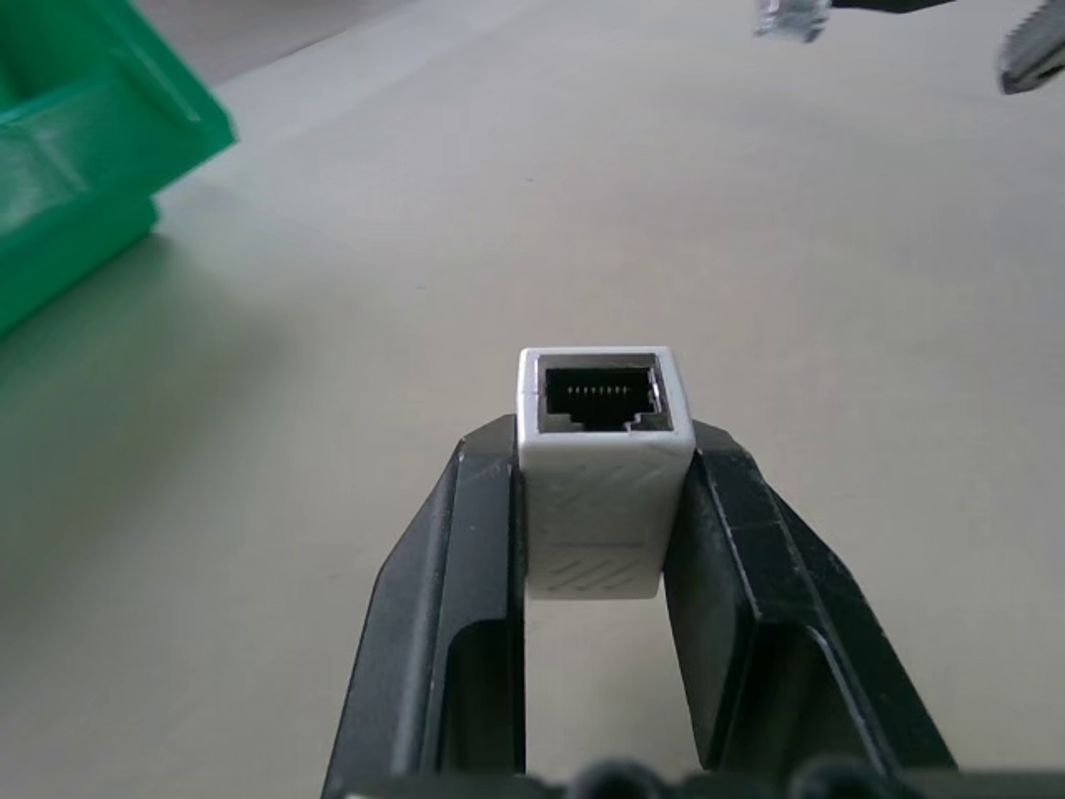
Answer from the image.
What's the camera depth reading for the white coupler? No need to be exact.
8 centimetres
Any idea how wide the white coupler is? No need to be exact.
2 centimetres
